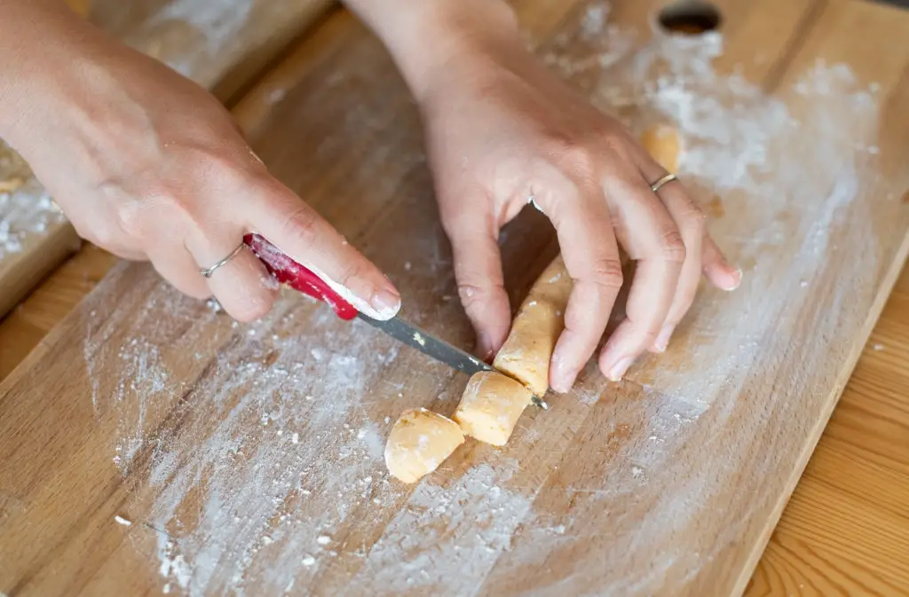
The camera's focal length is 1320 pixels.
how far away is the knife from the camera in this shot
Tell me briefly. Approximately 50 cm.
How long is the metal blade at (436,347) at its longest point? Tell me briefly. 8 cm.
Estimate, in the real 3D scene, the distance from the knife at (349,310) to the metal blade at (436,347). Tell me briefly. My estimate is 4 cm.
